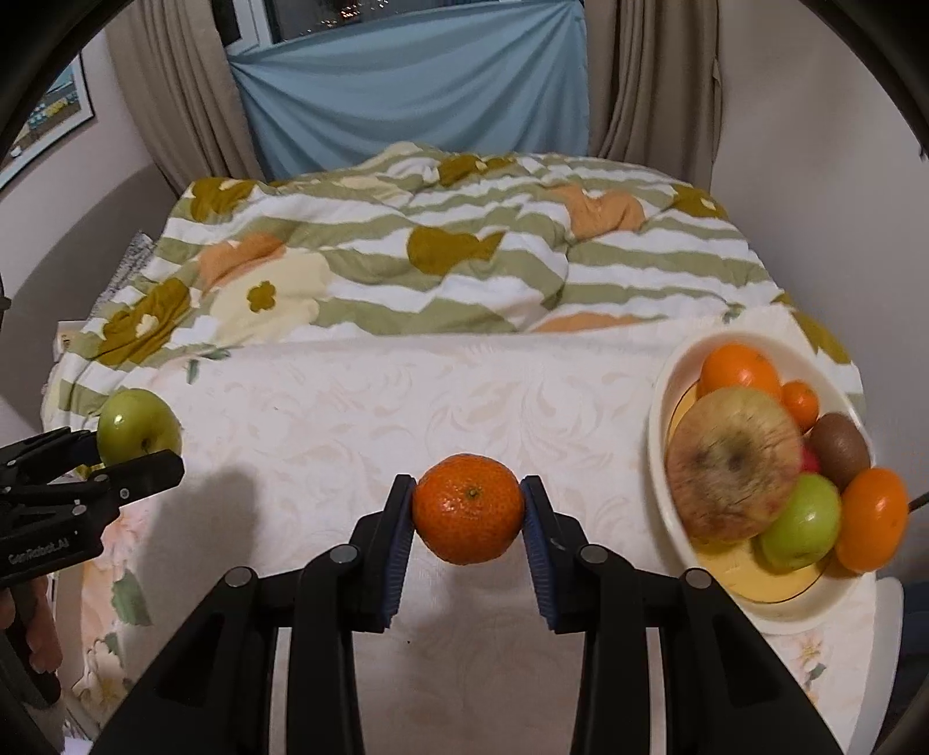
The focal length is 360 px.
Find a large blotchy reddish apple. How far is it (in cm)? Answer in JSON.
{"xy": [735, 462], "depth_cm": 11.7}
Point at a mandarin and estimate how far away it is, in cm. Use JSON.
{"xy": [468, 509], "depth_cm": 9.9}
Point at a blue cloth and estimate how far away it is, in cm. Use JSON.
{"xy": [413, 99], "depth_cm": 96.1}
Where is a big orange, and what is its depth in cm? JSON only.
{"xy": [738, 369], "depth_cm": 15.7}
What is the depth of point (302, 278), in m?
0.598
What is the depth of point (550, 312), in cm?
51.7
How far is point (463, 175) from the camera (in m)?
0.850
